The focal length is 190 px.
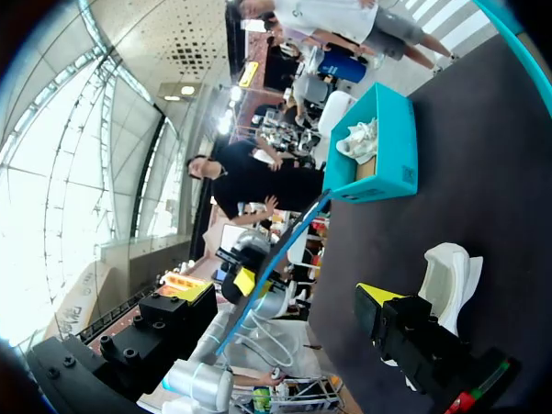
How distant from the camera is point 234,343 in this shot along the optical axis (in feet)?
2.735

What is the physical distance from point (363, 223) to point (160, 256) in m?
6.625

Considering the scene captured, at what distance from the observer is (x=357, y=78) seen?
2.383 m

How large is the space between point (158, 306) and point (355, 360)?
64.5 cm

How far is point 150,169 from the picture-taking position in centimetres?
490.3

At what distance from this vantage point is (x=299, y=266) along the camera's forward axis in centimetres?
242.9

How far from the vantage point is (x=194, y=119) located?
5.702 m

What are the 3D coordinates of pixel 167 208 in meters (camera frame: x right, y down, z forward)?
(-3.806, 0.023, 6.037)

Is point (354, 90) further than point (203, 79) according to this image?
No

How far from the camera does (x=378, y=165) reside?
37.8 cm

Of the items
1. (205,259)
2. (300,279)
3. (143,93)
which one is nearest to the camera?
(300,279)

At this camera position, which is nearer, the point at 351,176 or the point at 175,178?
the point at 351,176

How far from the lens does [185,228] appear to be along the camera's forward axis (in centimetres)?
703.3

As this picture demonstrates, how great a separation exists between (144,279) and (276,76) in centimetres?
718.0

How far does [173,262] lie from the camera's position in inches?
244.00

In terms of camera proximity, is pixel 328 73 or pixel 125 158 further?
pixel 125 158

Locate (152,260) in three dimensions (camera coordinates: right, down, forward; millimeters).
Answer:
(-3973, 1640, 5127)

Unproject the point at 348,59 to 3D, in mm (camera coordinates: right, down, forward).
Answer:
(1065, -2298, 2173)

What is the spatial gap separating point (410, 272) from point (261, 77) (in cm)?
633.1

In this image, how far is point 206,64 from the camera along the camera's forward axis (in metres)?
4.499

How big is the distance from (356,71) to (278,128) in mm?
2618

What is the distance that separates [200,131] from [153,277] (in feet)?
16.985

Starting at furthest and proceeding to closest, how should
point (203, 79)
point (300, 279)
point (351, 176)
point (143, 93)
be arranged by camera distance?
1. point (203, 79)
2. point (143, 93)
3. point (300, 279)
4. point (351, 176)
